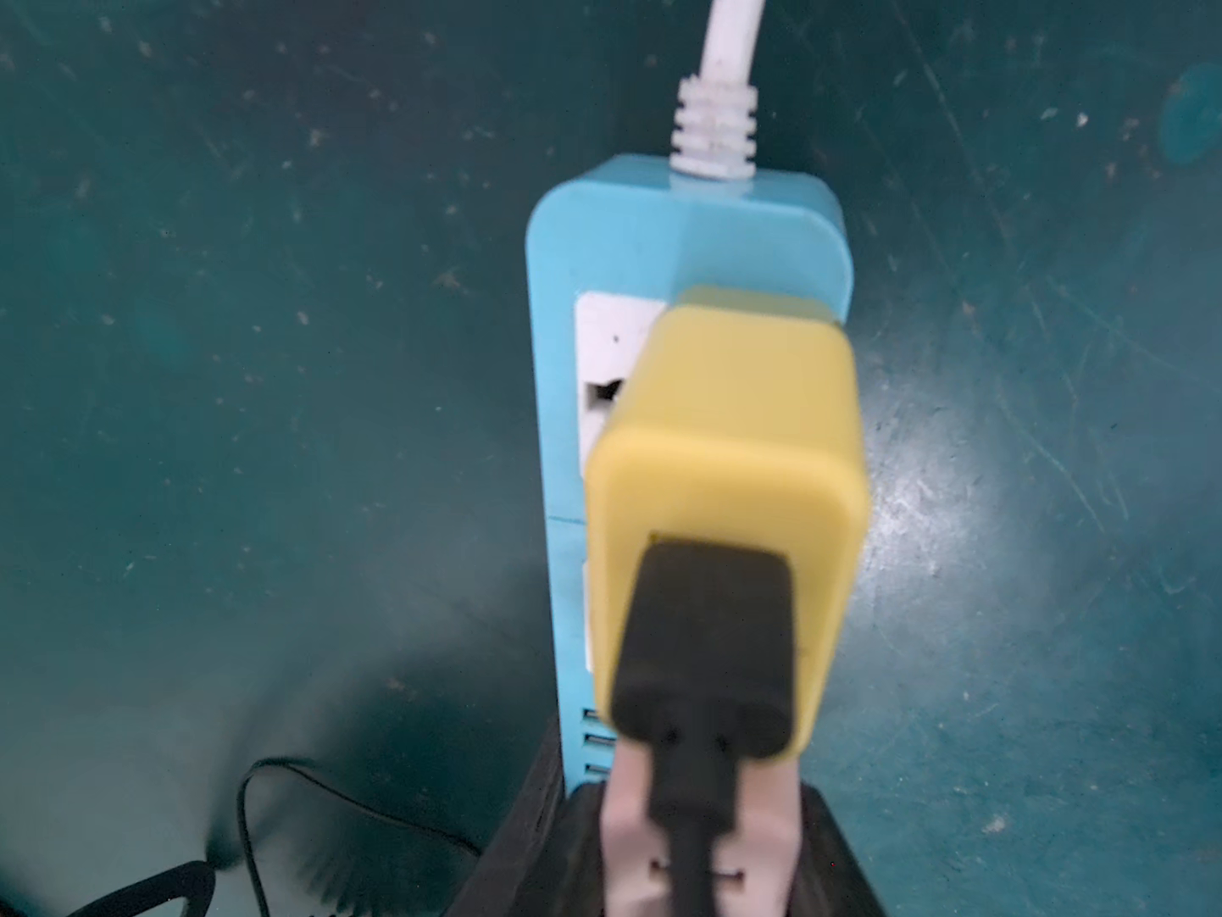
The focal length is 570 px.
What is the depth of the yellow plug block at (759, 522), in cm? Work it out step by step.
True size ≈ 3.3 cm
Endpoints: (584, 479), (862, 548)
Size in the image = sqrt((862 - 584)^2 + (548 - 479)^2) = 286 px
Distance from the camera = focal length * true size / size in the image = 570 * 3.3 / 286 = 6.6 cm
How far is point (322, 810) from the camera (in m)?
0.250
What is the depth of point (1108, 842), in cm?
20.0
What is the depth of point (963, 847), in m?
0.210
